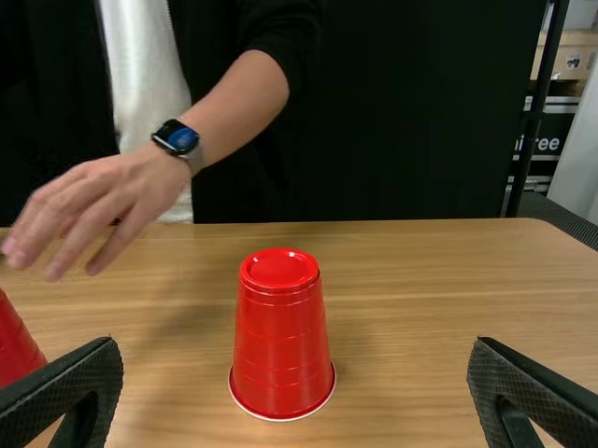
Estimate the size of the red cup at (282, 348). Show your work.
True span: about 13.5 cm
Endpoints: (282, 249), (282, 420)
Apparent span = 420 - 249 = 171 px
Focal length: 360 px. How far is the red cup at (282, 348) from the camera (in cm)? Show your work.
Distance = focal length * true span / apparent span = 360 * 13.5 / 171 = 28.4 cm
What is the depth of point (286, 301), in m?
0.257
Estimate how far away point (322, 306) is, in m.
0.286
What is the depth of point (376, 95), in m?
0.843
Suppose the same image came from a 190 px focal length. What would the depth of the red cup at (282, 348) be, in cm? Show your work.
Distance = focal length * true span / apparent span = 190 * 13.5 / 171 = 15.0 cm
